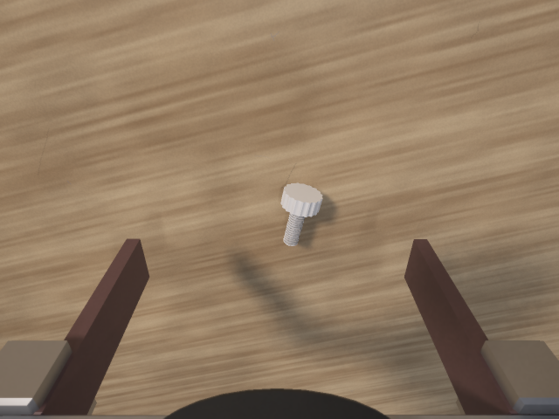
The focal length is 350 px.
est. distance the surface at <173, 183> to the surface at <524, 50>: 16.6 centimeters
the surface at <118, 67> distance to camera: 14.4 centimeters
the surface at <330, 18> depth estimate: 13.7 centimeters
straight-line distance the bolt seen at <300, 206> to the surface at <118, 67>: 9.6 centimeters
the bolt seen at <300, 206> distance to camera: 16.0 centimeters
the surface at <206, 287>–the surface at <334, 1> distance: 16.1 centimeters
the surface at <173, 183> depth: 17.2 centimeters
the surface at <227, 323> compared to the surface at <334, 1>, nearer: the surface at <334, 1>
